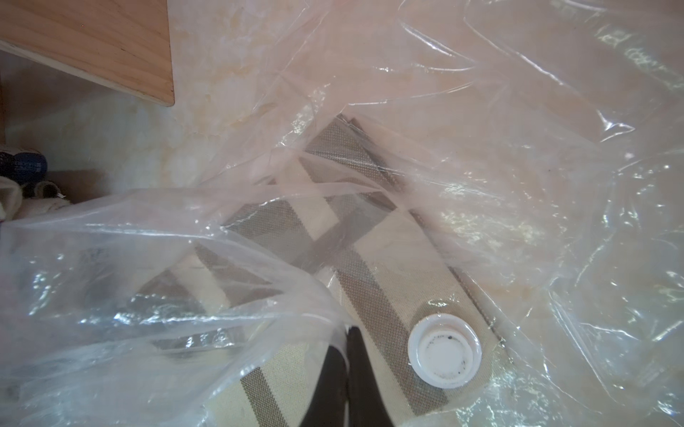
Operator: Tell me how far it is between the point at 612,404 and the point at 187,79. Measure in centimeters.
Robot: 49.1 centimeters
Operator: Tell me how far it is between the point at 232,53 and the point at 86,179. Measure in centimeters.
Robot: 28.5 centimeters
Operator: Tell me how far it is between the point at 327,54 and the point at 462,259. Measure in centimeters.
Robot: 21.7 centimeters
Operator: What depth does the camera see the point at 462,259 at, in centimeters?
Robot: 20.2 centimeters
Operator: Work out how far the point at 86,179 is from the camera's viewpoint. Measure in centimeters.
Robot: 34.5 centimeters
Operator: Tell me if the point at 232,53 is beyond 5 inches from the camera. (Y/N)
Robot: Y
